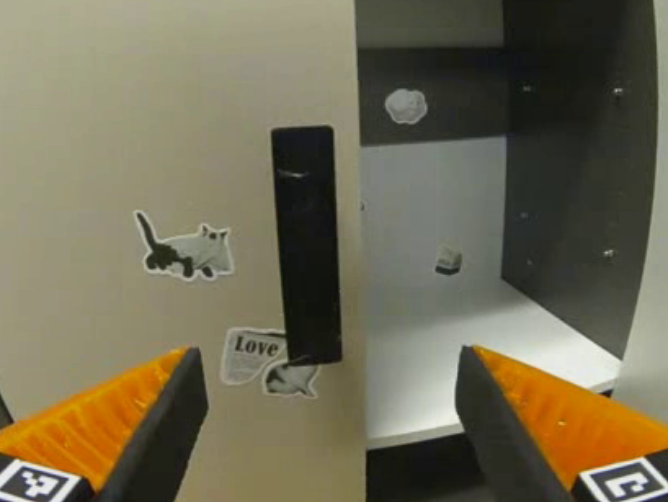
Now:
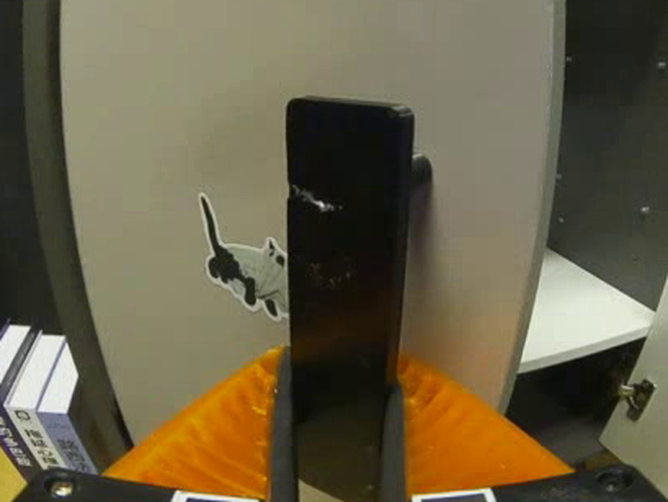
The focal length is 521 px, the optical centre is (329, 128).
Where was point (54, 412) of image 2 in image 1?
hidden
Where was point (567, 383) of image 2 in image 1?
hidden
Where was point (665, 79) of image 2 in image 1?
[616, 96]
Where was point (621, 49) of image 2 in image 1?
[574, 68]
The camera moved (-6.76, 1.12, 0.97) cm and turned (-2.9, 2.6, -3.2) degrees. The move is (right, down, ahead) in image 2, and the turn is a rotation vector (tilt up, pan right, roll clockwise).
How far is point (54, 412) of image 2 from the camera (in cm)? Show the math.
In image 1: hidden, so can't triangulate
Estimated depth ≈ 35.1 cm
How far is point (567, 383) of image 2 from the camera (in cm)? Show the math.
In image 1: hidden, so can't triangulate
Estimated depth ≈ 46.2 cm
